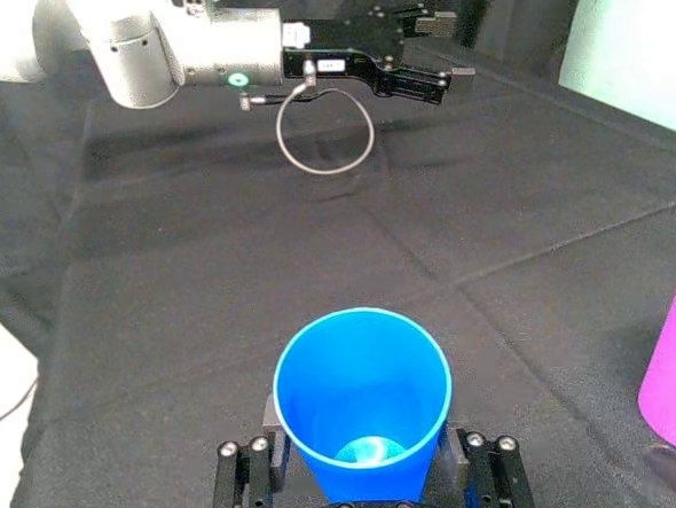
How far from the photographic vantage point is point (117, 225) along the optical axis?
395 millimetres

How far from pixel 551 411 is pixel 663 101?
2.449ft

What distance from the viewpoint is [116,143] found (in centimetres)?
52.9

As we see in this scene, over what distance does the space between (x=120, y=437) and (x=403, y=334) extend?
16.7 centimetres

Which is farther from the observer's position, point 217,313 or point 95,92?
point 95,92

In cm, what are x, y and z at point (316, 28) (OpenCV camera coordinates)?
(-1.7, -18.0, 36.2)

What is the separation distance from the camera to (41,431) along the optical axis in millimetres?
239

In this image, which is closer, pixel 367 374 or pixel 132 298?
pixel 367 374

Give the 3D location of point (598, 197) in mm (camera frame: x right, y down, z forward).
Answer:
(224, -48, 387)

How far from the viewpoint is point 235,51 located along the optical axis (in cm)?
34.3

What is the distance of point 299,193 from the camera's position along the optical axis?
421mm

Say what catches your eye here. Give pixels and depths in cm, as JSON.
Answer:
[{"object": "blue cup", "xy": [362, 399], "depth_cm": 18.9}]

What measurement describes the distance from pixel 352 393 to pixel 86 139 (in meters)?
0.514

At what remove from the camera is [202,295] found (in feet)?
1.040

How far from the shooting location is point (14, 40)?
0.317m

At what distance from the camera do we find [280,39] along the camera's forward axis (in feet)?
1.132

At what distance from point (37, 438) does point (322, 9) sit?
73.8cm
